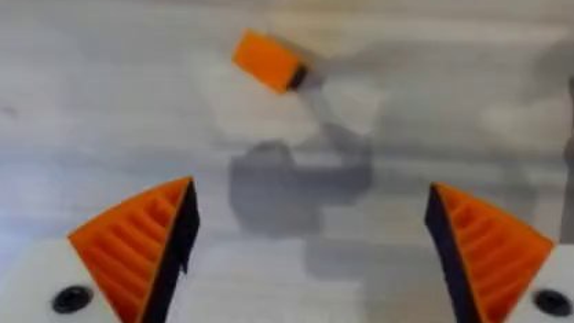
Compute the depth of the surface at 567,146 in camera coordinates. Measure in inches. Its depth is about 12.2 in.
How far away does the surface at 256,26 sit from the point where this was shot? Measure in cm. Looks like 31.5 cm.
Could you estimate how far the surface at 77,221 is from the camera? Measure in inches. Estimated at 13.7 in.
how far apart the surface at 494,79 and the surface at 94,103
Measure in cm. roughly 25.5 cm
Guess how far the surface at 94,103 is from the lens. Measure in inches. The surface at 94,103 sits about 13.1 in away.
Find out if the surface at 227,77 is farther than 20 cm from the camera Yes
